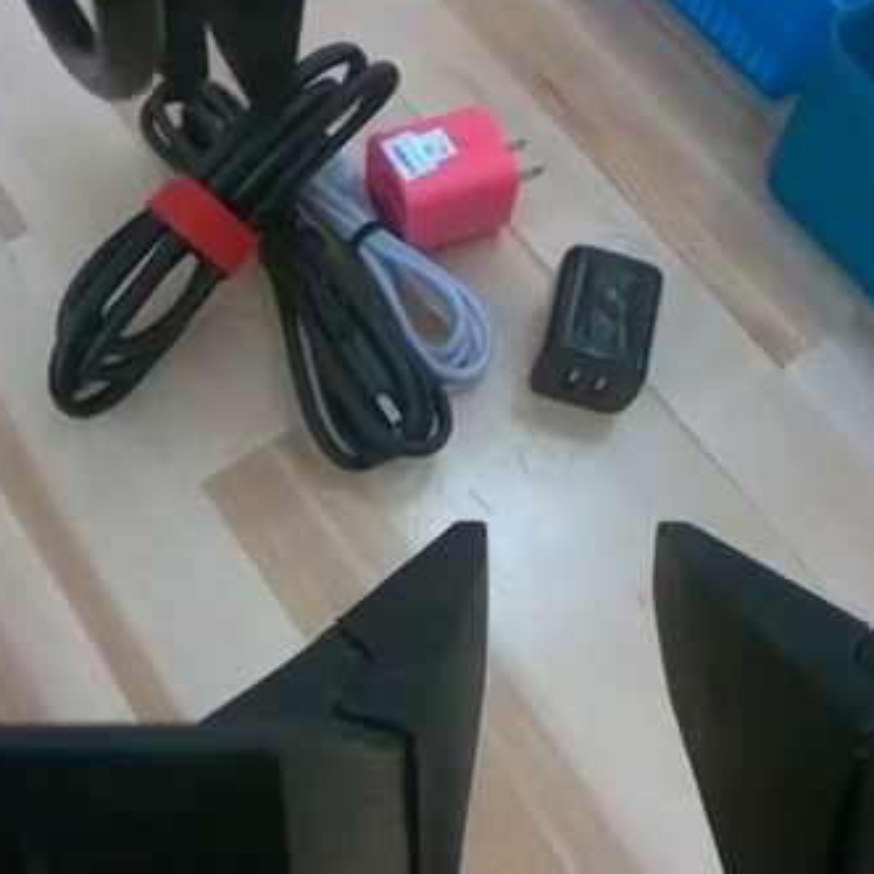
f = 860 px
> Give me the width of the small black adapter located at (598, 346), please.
30 millimeters
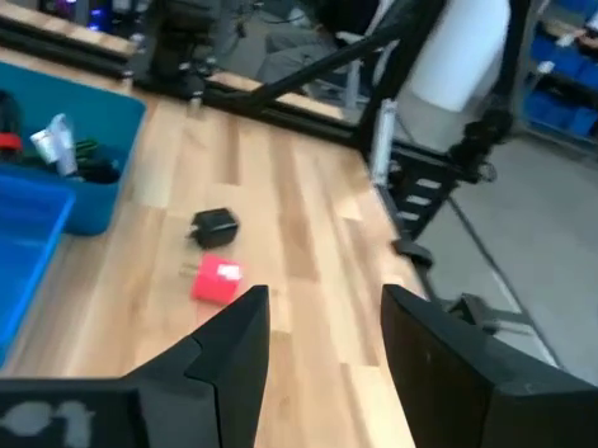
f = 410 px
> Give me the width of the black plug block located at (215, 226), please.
48 millimeters
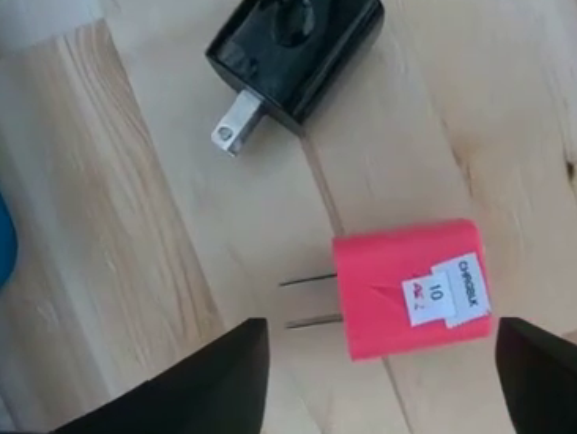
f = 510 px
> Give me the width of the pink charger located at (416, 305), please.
37 millimeters
